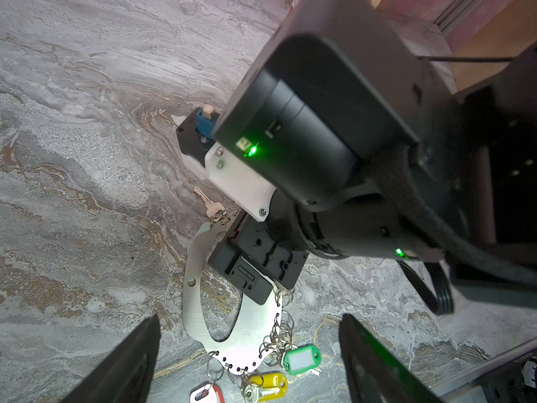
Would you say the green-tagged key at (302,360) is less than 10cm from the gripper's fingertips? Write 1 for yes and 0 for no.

0

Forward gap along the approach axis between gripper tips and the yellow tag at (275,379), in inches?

3.1

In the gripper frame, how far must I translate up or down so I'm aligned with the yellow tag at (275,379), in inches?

7.8 down

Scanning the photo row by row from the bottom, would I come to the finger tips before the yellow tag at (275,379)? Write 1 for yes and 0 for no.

0

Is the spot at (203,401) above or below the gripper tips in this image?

below

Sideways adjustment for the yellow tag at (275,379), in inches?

1.2 to the right

